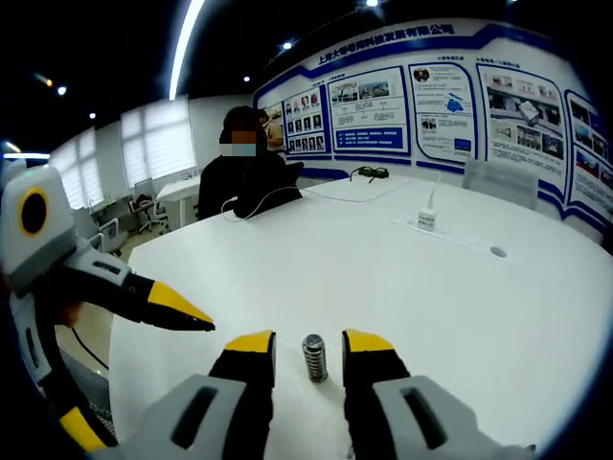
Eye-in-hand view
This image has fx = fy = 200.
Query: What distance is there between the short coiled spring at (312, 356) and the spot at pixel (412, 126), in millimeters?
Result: 2306 mm
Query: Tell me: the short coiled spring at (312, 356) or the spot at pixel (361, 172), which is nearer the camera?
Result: The short coiled spring at (312, 356)
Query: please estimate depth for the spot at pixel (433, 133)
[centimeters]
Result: 156.6 cm
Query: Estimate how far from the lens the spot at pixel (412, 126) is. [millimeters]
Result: 1712 mm
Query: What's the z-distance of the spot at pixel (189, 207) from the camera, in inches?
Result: 88.3 in
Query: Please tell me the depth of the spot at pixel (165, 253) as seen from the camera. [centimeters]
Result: 38.5 cm
